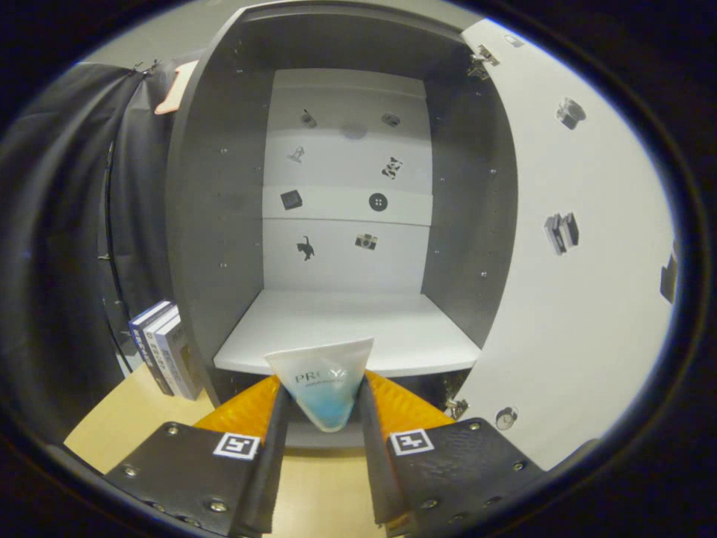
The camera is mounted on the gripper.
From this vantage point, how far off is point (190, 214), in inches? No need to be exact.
Roughly 7 inches
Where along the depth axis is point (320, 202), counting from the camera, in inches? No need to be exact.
Roughly 18 inches
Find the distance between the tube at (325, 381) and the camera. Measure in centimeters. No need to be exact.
Roughly 11 centimeters
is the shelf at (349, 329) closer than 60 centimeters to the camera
Yes
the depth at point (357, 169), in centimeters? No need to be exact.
Roughly 46 centimeters
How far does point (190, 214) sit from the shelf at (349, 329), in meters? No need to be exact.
Roughly 0.27 meters
